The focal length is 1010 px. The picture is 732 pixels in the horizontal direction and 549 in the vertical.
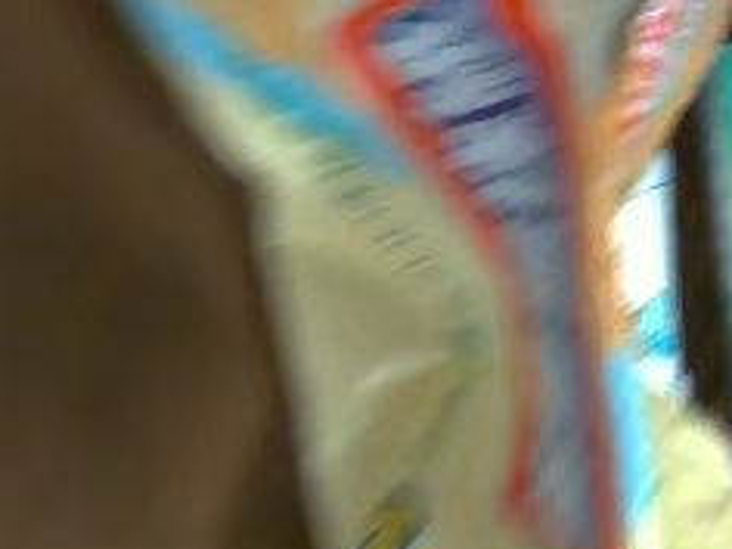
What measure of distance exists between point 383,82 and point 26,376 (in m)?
0.119

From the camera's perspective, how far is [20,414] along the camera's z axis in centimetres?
22.9

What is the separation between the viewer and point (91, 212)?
22.0 cm

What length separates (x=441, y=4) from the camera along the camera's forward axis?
0.475 feet

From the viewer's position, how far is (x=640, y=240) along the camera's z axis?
185 mm

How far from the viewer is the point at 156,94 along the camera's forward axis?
0.214m

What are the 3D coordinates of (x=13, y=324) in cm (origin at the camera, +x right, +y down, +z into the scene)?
(-7.7, 1.1, 22.6)

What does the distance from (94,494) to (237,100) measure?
0.340 feet

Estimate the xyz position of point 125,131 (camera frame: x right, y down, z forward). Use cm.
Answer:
(-4.9, -2.9, 21.6)

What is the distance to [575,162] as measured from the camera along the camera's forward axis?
13.9 centimetres

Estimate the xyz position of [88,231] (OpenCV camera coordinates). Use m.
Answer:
(-0.059, -0.009, 0.220)

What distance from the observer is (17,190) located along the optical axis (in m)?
0.223

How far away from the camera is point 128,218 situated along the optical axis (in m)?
0.218

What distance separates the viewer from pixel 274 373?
0.215 metres

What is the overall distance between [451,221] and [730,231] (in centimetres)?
5.2

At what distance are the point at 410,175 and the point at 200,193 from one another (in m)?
0.069
